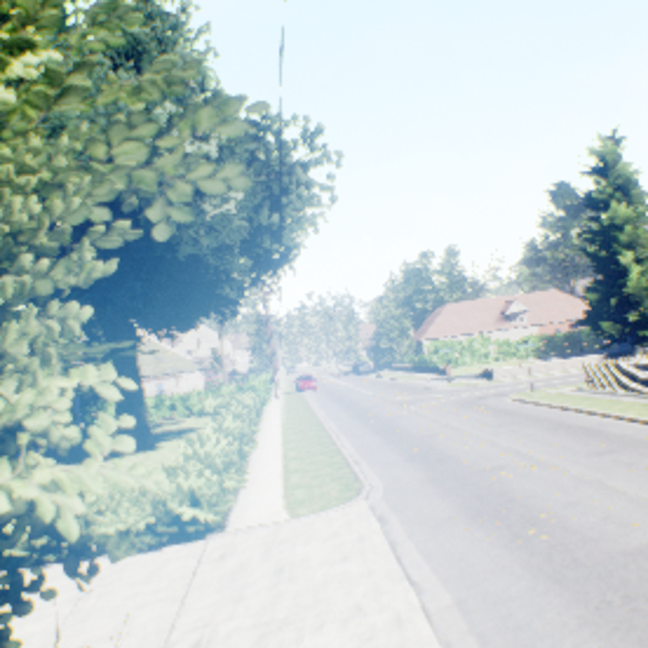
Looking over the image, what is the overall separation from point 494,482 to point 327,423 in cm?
2003

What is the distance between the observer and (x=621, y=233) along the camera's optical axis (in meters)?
51.4

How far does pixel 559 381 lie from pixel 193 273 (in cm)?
2294

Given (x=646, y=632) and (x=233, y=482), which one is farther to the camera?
(x=233, y=482)

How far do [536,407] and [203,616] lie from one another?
2314 cm

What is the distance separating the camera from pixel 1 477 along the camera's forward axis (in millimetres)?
2261

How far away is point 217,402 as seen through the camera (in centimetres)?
5480

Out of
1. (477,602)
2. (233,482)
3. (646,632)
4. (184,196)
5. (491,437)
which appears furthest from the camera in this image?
(491,437)

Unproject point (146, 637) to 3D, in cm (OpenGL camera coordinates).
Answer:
(-229, -406, -985)

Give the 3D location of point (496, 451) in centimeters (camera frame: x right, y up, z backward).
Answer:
(482, -355, -2082)

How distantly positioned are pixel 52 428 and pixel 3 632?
759 millimetres

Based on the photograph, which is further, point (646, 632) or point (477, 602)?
point (477, 602)

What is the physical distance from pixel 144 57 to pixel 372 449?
819 inches

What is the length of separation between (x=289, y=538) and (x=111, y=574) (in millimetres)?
3179

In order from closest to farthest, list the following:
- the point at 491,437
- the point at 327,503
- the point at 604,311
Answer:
the point at 327,503 → the point at 491,437 → the point at 604,311

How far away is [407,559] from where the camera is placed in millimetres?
11575

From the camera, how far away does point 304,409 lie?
4633 cm

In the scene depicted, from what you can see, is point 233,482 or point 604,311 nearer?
point 233,482

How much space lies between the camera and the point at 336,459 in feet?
75.5

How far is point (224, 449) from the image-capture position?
20.5m

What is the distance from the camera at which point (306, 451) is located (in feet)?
84.4

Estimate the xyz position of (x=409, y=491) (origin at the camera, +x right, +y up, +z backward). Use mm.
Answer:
(1937, -3759, -16837)

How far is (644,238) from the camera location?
51.4 meters
